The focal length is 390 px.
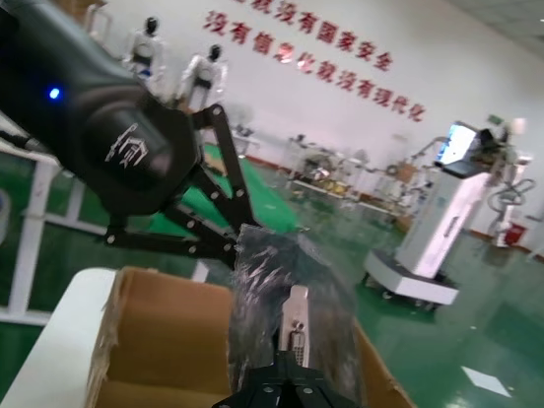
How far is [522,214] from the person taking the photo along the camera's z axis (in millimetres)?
7139

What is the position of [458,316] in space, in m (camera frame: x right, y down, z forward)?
(1.640, 0.993, 3.376)

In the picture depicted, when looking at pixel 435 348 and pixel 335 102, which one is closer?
pixel 435 348

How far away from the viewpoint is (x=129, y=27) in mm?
5544

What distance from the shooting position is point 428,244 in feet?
9.870

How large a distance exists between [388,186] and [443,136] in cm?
140.3

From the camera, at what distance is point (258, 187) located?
6.066 feet

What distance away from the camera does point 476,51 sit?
6.513 metres

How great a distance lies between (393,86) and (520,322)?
13.501 feet

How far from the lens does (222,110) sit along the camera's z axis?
0.240 m

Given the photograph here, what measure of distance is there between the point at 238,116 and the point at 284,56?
1.171 metres

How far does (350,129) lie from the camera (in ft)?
21.382

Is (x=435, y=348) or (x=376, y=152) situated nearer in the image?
(x=435, y=348)

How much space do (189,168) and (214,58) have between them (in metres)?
5.687

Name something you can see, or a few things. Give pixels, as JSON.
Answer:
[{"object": "graphics card", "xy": [297, 325]}]

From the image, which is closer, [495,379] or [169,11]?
[495,379]

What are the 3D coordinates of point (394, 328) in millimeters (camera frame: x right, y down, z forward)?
(866, 882, 2709)

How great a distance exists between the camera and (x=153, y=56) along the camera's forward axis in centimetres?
501.3
